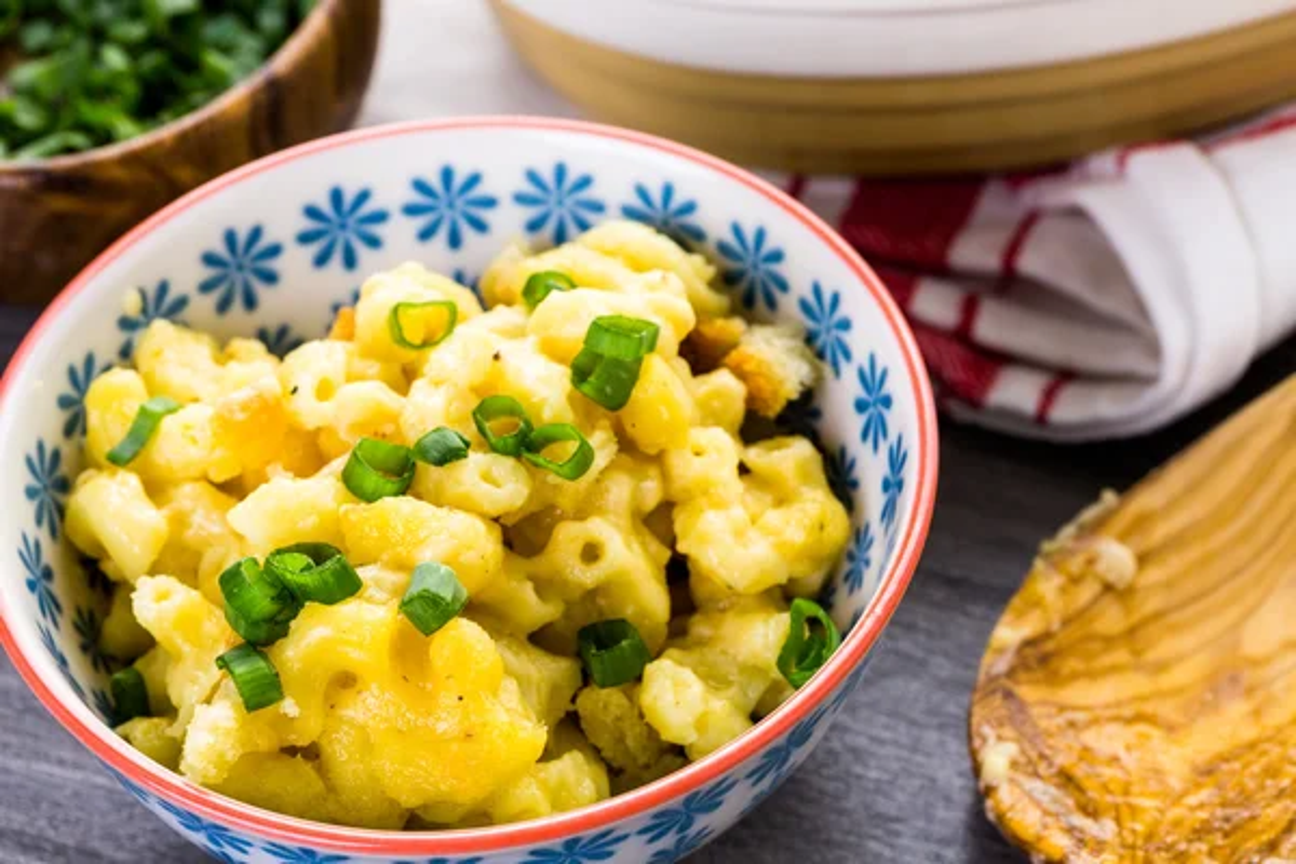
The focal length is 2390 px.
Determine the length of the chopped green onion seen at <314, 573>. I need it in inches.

0.6 inches end to end.

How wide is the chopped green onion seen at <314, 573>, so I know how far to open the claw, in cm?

Best guess: 0.9 centimeters.

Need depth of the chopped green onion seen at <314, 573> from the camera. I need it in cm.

Somewhere near 33.7 centimeters.

